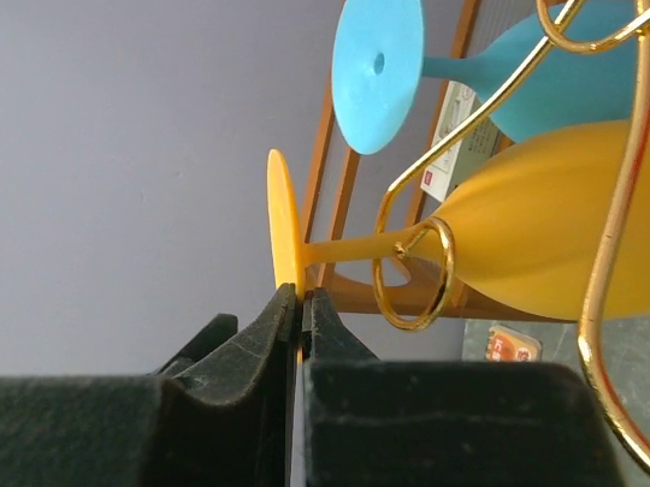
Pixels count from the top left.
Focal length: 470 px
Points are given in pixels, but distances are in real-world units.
The vector from the spot at [340, 57] to the spot at [359, 43] has a length of 18 mm.
The vector from the spot at [157, 272] to the spot at [603, 262] has a length of 573 mm.
The vector from the spot at [554, 191] to the spot at [485, 303] has a length of 322 mm.
Between the spot at [554, 191] and the spot at [603, 262], the more distant from the lens is the spot at [554, 191].
